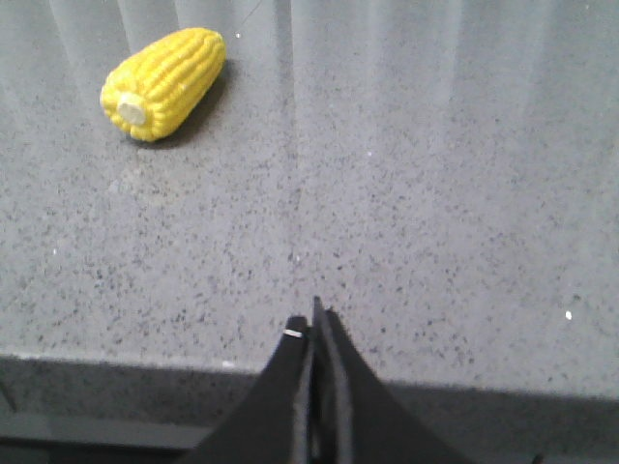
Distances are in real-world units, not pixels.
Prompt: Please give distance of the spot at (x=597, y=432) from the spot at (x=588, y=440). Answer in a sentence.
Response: They're about 5mm apart.

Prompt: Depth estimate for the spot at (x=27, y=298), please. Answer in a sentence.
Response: It's 202mm away.

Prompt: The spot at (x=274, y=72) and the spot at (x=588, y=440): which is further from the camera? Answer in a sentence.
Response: The spot at (x=274, y=72) is further away.

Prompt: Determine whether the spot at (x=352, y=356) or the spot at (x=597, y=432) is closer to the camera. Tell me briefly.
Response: The spot at (x=352, y=356), it seems.

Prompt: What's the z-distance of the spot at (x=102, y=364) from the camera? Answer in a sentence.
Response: I'd say 176mm.

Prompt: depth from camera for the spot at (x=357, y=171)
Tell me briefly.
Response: 281mm or so.

